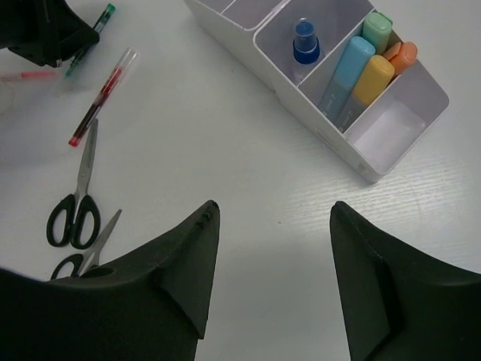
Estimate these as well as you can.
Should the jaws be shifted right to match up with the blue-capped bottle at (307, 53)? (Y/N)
Y

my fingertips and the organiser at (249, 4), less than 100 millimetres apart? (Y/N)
N

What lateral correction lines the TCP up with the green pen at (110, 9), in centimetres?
Should be 21.6 centimetres left.

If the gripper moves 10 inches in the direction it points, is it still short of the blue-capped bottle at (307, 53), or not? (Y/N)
N

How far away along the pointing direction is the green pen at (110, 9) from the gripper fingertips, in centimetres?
About 35.9 centimetres, forward only.

